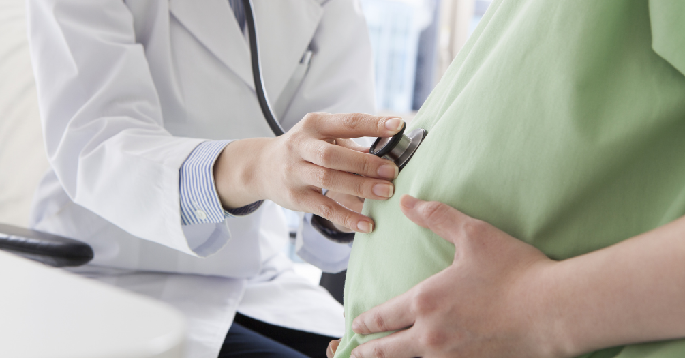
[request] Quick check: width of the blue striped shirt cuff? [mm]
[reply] roughly 74 mm
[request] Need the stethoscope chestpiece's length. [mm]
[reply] roughly 43 mm
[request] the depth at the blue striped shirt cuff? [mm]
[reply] roughly 542 mm
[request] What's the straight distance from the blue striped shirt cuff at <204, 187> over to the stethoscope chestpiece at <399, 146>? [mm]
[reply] roughly 209 mm
